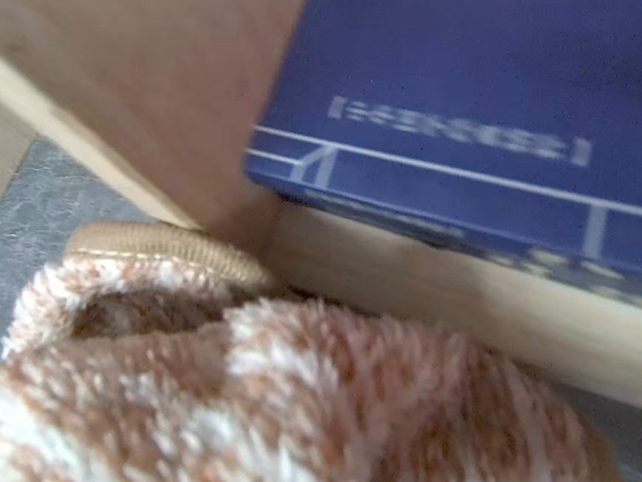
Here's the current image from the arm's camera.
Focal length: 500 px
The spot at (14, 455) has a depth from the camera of 62 mm.
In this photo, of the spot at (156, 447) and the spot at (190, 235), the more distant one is the spot at (190, 235).
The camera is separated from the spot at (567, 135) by 96 mm.
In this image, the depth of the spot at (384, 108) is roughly 106 mm.
